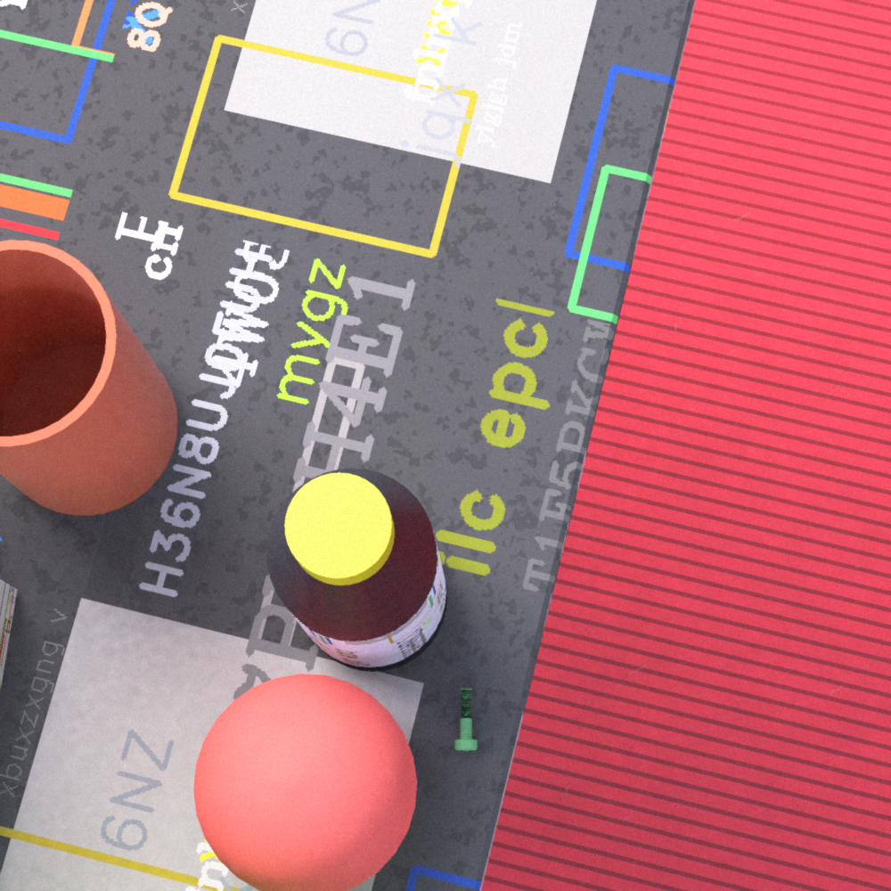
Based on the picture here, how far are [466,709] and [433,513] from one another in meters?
0.070

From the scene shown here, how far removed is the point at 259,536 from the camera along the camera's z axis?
2.275 ft

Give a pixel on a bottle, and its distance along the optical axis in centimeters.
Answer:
(359,568), 54.8 centimeters

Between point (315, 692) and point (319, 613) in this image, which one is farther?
point (315, 692)

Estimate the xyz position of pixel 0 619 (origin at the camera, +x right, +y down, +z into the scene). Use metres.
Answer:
(-0.153, 0.060, 0.674)

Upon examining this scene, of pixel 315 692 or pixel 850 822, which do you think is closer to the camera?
pixel 315 692

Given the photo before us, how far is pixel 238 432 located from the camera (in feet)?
2.303

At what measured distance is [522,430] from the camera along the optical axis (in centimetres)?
69.8

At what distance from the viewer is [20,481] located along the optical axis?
2.123ft

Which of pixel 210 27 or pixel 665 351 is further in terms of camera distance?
pixel 665 351

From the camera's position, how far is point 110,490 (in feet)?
2.204

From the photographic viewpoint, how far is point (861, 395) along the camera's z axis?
163.9 cm

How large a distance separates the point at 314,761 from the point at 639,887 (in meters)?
1.004

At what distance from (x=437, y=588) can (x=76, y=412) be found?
12.6cm

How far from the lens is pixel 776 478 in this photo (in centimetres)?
162.6

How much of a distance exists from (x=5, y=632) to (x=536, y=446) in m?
0.196

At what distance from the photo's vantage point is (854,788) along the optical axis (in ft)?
5.145

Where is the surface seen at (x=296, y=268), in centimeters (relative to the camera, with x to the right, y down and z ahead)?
(-5.4, -6.4, 71.5)
